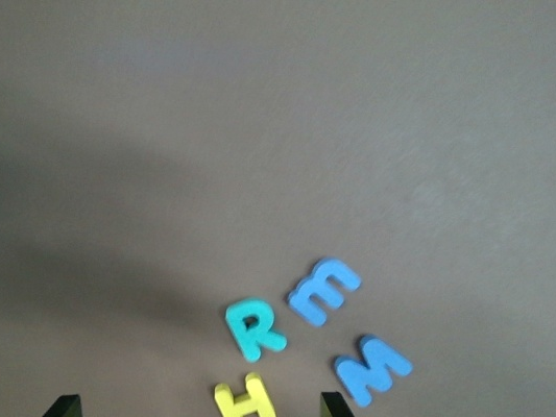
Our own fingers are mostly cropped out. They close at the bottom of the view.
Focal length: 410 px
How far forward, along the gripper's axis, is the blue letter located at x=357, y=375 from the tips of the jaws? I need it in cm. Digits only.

7.1

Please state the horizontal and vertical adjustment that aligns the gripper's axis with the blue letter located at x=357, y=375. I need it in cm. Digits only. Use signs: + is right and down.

[8.7, 2.2]

